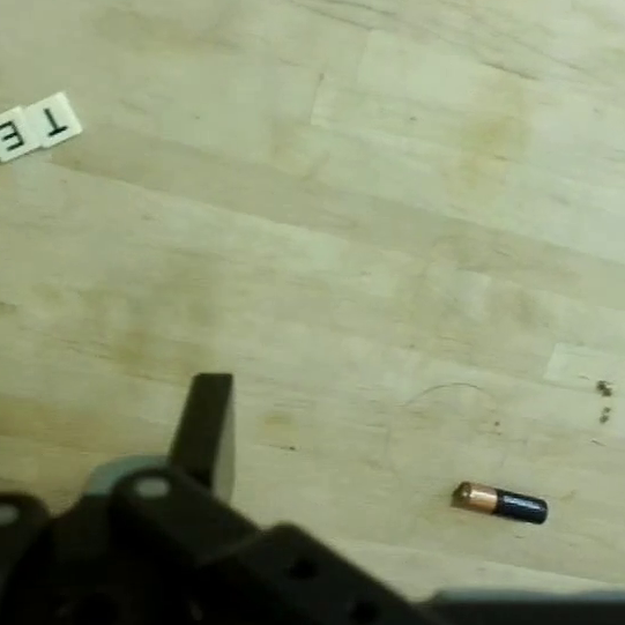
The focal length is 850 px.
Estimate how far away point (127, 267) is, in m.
0.393
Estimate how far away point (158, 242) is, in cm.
39.0
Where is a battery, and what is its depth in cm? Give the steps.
Position in the image: (500, 503)
Edge pixels: (453, 492), (548, 514)
Apparent span = sqrt((548 - 453)^2 + (514 - 492)^2) = 98 px
Actual span ≈ 5.3 cm
Distance from the camera = focal length * actual span / apparent span = 850 * 5.3 / 98 = 46.0 cm
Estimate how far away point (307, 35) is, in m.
0.364
